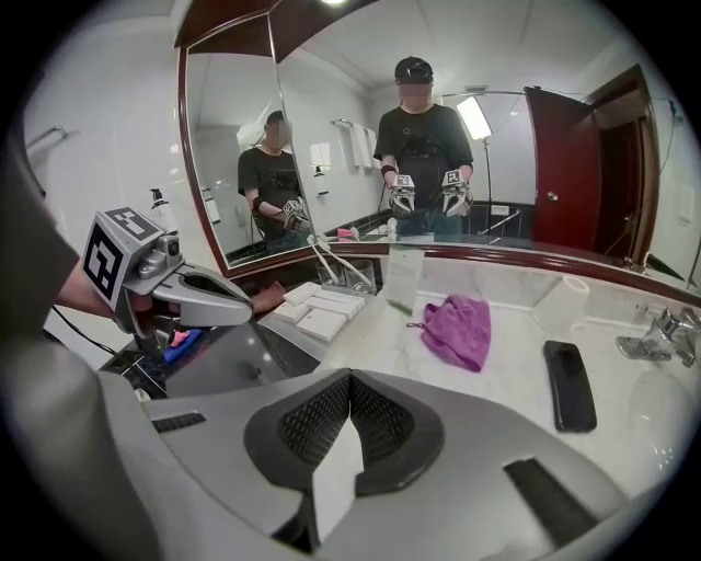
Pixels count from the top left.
**Which is nearer in depth, the point at <267, 373> or the point at <364, 420>? Format: JSON**
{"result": "point at <364, 420>"}

**Which is nearer in depth, the point at <405, 315> or the point at <374, 364>? Format: JSON**
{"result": "point at <374, 364>"}

**How far does the point at <432, 245> lie from the point of view of this shot in m? Format: JSON**
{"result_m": 0.356}

**How far off is the point at <334, 184> from whoever took this picture in m? Format: JSON**
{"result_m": 1.008}

**What distance separates the point at <405, 315> from the point at <432, 245> in m? Format: JSON**
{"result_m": 0.172}

**how far away is the point at <374, 364> from the point at <454, 286>
Measure in m. Format: JSON**
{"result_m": 0.268}

